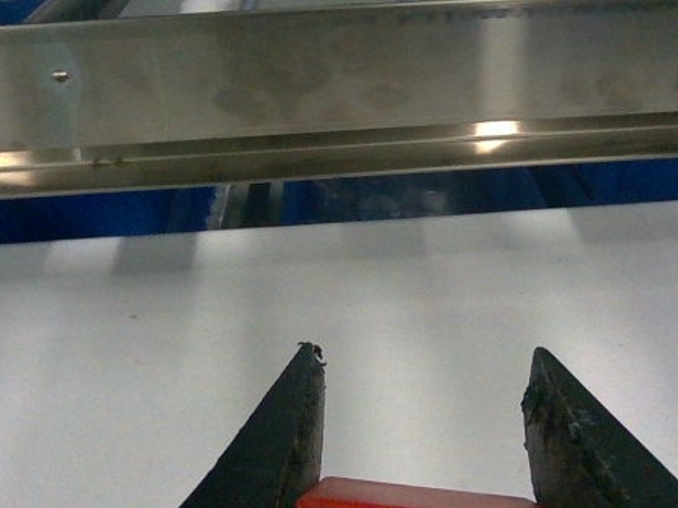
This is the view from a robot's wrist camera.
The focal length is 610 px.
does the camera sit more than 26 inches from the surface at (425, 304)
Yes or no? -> no
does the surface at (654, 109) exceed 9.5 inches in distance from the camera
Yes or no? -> yes
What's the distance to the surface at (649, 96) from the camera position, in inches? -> 12.2 inches
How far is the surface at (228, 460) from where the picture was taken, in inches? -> 2.9 inches
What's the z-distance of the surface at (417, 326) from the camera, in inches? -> 14.9 inches
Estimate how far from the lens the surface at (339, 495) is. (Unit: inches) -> 2.9 inches
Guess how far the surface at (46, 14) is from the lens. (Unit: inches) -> 12.9 inches
